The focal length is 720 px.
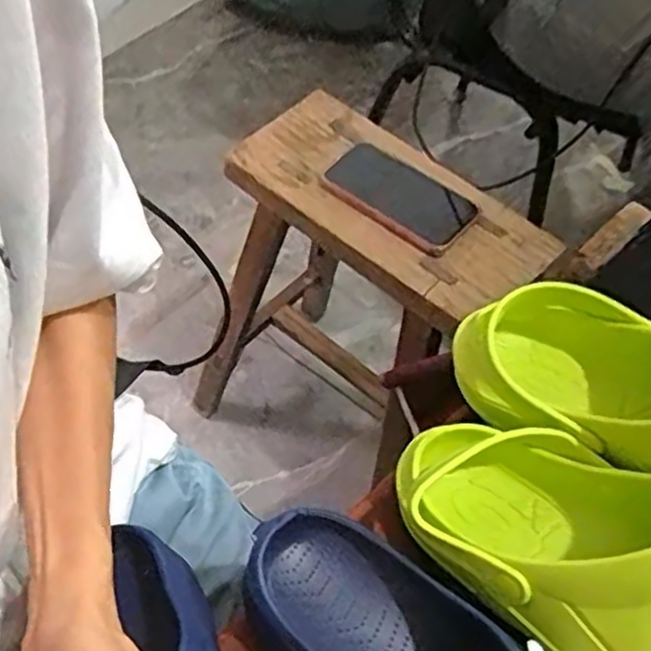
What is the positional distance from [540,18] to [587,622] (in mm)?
888

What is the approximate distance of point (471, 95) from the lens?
181.9cm

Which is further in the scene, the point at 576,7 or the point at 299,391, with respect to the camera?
the point at 299,391

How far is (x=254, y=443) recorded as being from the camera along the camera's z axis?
121.1 centimetres

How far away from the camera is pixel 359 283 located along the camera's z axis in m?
1.438

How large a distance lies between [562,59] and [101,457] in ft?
2.931

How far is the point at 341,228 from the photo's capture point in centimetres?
80.1

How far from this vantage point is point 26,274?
318 mm

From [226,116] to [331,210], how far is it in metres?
1.036

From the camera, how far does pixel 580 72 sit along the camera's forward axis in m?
1.027

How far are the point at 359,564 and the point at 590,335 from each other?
224mm

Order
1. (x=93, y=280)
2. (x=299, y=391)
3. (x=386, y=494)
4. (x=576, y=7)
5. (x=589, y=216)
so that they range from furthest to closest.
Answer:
(x=589, y=216) > (x=299, y=391) > (x=576, y=7) > (x=386, y=494) > (x=93, y=280)

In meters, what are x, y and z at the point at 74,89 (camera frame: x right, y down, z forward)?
(-0.103, -0.094, 0.301)

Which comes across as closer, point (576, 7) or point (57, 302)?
point (57, 302)

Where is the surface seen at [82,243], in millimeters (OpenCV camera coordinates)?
(-116, -38, 340)

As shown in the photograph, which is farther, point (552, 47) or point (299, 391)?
point (299, 391)

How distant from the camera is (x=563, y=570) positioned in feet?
1.192

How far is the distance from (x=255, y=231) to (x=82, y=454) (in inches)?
22.39

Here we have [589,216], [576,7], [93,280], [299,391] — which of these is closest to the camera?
[93,280]

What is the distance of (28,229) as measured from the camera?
1.016ft

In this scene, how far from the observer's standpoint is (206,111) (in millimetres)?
1736

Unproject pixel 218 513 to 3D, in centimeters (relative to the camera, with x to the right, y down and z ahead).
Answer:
(-8.6, 15.0, 55.4)

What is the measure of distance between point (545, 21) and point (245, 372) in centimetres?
67.4
